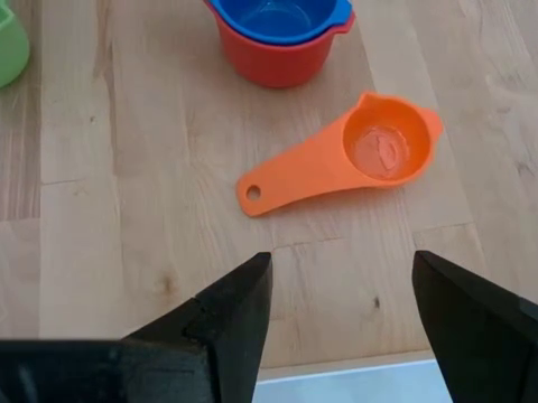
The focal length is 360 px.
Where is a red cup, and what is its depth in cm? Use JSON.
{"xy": [276, 66], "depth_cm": 23.3}
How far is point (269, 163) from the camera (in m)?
0.232
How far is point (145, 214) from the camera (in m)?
0.230
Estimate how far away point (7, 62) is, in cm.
22.5
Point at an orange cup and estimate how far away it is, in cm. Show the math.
Position in the image: (370, 151)
Edge pixels: (258, 165), (442, 126)
Size in pixels = √((442 - 258)² + (165 - 126)²) = 188 px
Real size ≈ 12.0 cm
Depth = focal length · real size / size in pixels = 360 · 12.0 / 188 = 23.0 cm
